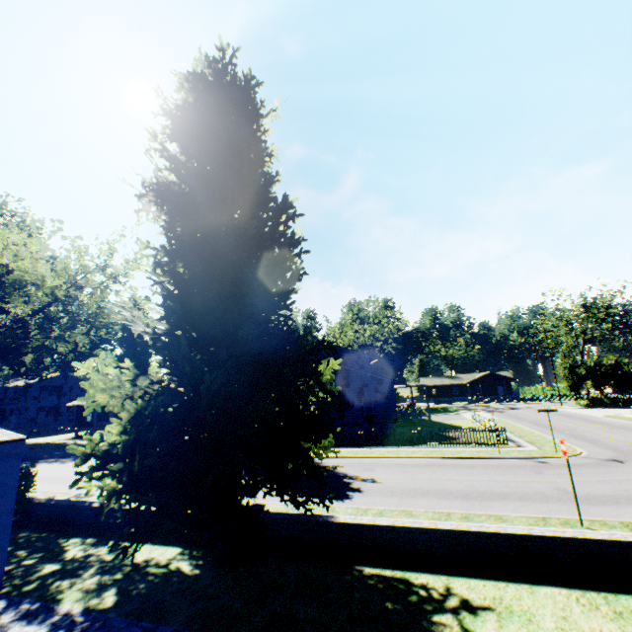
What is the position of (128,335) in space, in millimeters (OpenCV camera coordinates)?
(-27962, 2877, 47219)

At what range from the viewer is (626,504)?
10.5 meters

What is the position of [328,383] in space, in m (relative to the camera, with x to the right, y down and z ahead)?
(0.38, 2.06, 9.63)

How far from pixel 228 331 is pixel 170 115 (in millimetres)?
7052

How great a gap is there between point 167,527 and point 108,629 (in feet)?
7.98

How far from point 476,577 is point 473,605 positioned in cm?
105

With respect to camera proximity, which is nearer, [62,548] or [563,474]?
[62,548]

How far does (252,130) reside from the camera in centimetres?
1117

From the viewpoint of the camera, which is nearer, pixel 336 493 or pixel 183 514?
pixel 183 514

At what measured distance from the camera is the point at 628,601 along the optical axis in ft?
19.6

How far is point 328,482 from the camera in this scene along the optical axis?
49.2 feet

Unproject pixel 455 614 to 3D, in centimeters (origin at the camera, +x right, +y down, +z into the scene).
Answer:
(261, 558, 591)

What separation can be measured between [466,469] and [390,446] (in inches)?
288

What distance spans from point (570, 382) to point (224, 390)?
54.7 metres

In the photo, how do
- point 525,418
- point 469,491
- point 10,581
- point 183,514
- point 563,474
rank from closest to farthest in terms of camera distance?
point 183,514 → point 10,581 → point 469,491 → point 563,474 → point 525,418

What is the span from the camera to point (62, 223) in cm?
4262

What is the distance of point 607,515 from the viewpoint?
31.9 feet

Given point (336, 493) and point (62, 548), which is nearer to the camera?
point (62, 548)

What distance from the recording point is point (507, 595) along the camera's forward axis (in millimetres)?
6344

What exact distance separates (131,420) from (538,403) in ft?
227

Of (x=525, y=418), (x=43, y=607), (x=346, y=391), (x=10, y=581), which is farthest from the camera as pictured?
(x=525, y=418)

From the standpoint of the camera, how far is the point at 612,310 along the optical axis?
5588cm

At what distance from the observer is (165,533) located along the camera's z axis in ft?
21.2
